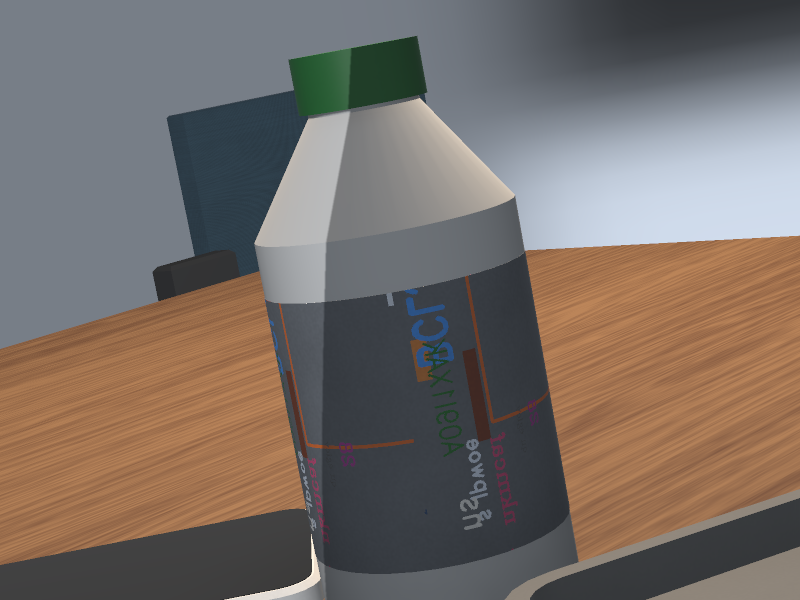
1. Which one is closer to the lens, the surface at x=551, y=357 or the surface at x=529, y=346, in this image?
The surface at x=529, y=346 is the nearer one.
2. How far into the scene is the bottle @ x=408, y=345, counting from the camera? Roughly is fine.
About 370 mm.
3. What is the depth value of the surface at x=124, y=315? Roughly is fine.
It's 1003 mm away.
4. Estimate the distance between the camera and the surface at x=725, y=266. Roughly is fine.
Roughly 788 mm from the viewpoint.
